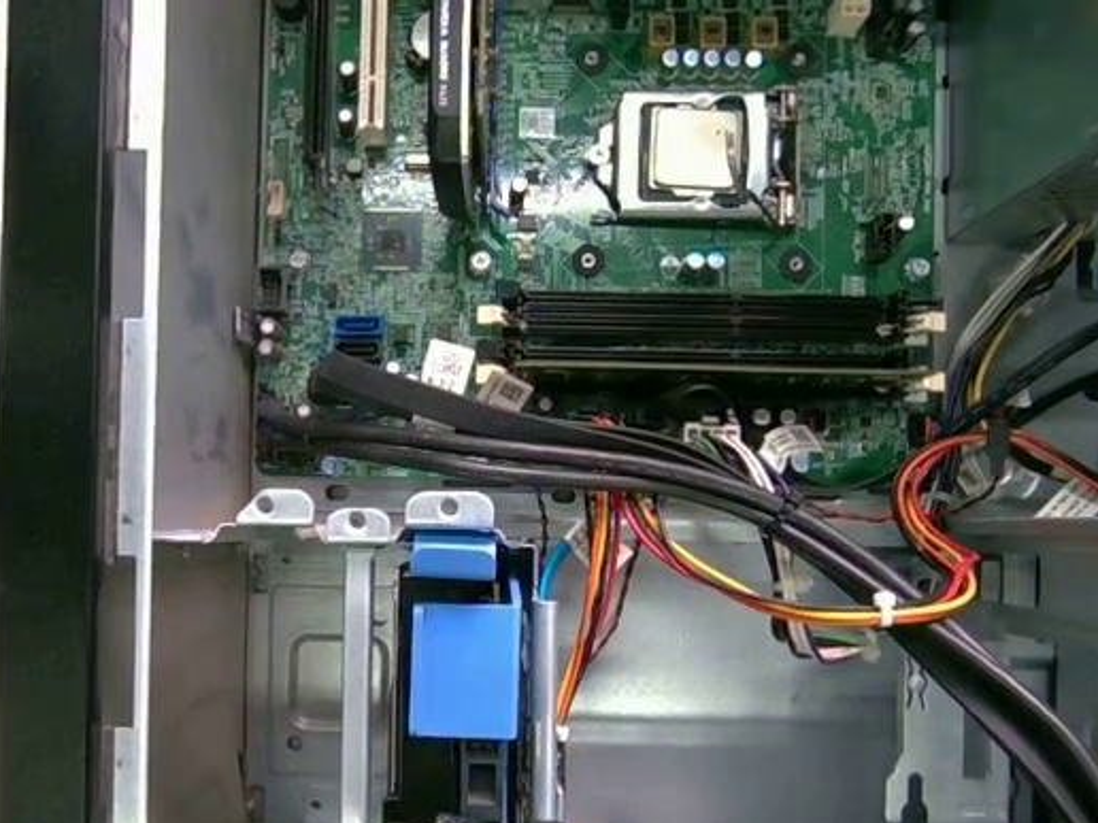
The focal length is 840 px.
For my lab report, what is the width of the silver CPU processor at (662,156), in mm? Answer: I'd estimate 47 mm.
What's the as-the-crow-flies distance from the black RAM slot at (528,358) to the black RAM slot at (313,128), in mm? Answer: About 113 mm.
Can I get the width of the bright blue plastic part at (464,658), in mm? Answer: Roughly 21 mm.
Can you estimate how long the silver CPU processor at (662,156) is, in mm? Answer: It comes to about 69 mm.
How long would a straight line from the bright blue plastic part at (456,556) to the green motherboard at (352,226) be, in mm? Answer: Approximately 191 mm.
